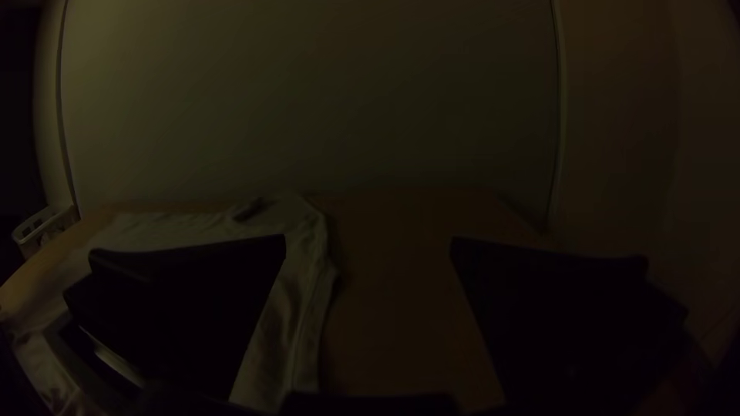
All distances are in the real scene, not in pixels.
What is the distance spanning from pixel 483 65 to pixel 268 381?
26.37 inches

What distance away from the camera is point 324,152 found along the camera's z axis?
582 mm

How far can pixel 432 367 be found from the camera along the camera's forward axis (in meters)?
0.170

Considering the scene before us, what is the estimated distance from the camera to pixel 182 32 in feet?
1.545

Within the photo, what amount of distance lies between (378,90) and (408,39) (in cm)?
13.3

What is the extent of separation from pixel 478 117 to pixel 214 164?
646mm

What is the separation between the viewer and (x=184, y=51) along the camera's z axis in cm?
48.7

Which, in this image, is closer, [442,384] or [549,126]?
[442,384]

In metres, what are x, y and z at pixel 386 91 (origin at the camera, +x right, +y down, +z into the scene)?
(0.038, -0.182, 0.549)

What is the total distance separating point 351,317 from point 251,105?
1.623 feet

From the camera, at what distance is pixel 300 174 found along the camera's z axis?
594mm

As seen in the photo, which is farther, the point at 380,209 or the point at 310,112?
the point at 310,112

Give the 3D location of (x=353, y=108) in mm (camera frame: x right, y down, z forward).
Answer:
(-33, -145, 557)

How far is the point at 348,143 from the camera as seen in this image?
0.579 metres

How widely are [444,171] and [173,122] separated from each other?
0.698 meters

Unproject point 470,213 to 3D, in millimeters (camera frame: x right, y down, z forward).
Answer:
(173, 65, 426)

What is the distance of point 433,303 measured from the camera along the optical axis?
0.245m

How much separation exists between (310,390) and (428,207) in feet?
1.203

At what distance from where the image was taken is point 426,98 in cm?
55.6

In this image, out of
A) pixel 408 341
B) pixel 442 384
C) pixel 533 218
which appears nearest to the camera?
pixel 442 384

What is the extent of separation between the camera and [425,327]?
8.46 inches

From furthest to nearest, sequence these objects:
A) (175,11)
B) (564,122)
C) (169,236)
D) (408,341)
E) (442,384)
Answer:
(564,122) > (175,11) > (169,236) > (408,341) > (442,384)
